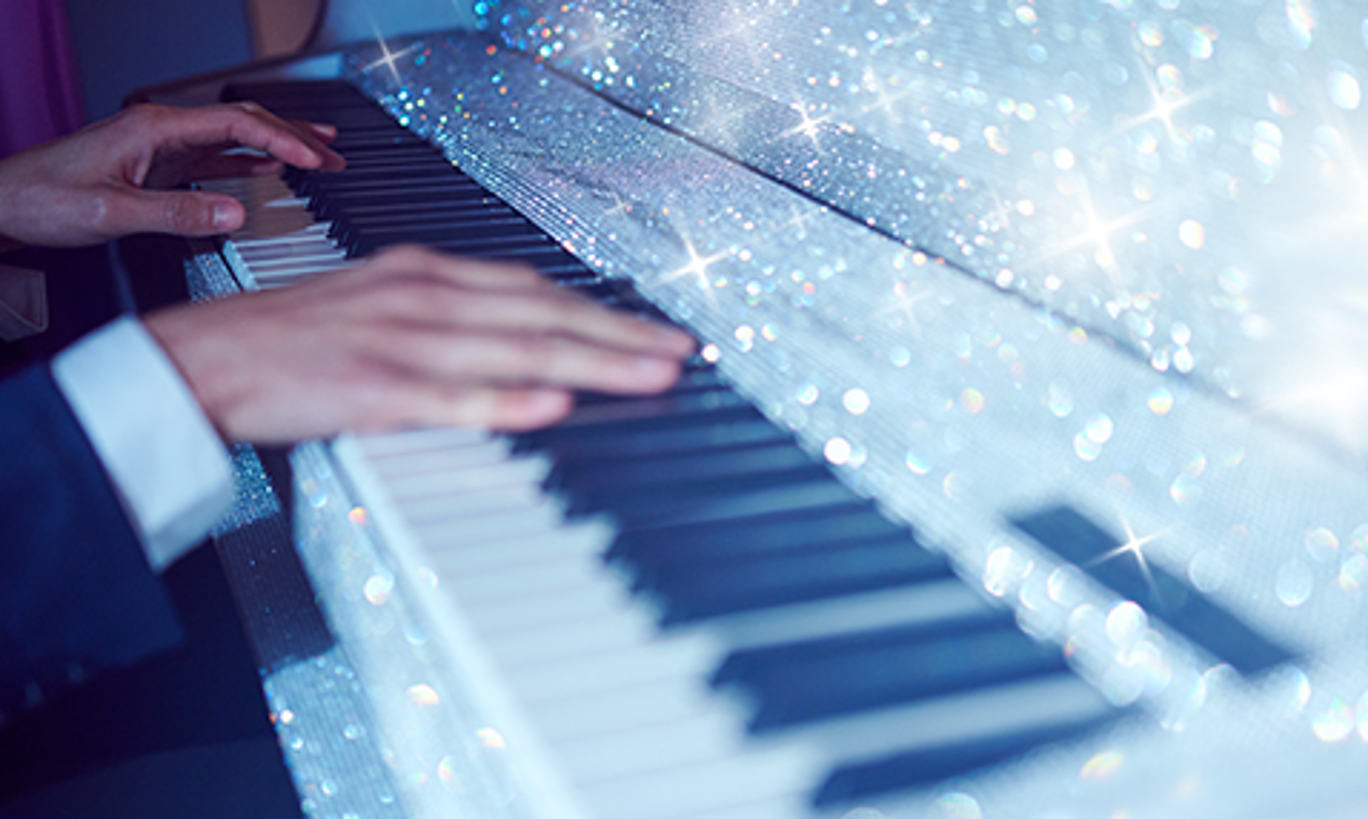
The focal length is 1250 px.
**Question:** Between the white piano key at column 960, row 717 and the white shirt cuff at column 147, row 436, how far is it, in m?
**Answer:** 0.292m

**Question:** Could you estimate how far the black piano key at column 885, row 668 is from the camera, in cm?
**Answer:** Approximately 33.6cm.

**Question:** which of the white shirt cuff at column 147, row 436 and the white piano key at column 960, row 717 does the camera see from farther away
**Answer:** The white shirt cuff is more distant.

